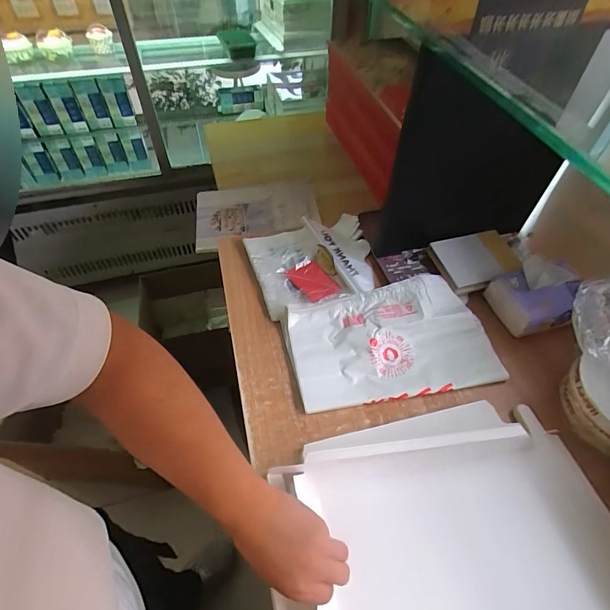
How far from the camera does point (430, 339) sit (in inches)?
22.76

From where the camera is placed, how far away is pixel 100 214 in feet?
4.155

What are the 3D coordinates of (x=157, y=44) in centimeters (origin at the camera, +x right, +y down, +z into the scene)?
(-42.4, -75.0, 108.0)

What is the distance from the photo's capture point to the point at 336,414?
516 mm

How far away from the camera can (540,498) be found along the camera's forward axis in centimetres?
45.4

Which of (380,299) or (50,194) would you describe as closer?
(380,299)

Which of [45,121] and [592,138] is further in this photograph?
[45,121]

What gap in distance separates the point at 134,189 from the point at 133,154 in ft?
1.186

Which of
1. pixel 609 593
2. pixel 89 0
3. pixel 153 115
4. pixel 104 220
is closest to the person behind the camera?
pixel 609 593

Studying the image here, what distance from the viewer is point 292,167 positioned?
103.1 cm

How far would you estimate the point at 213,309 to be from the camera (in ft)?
4.292

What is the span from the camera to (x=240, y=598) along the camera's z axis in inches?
38.16

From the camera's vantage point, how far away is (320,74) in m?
1.550

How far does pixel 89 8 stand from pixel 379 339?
1.979 m

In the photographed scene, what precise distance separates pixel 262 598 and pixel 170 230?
3.932 ft

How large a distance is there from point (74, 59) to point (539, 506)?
1.449 m

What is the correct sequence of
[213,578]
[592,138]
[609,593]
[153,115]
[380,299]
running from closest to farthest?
[609,593] → [380,299] → [592,138] → [213,578] → [153,115]

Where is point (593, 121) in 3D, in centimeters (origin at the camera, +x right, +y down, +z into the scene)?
(52.0, -33.1, 67.7)

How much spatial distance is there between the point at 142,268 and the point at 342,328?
4.073 ft

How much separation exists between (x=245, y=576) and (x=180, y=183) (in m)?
1.207

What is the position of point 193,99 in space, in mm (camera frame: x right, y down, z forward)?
(-459, -844, 1539)

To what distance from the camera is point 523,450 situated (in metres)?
0.476

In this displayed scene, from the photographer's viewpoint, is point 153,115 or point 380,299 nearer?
point 380,299
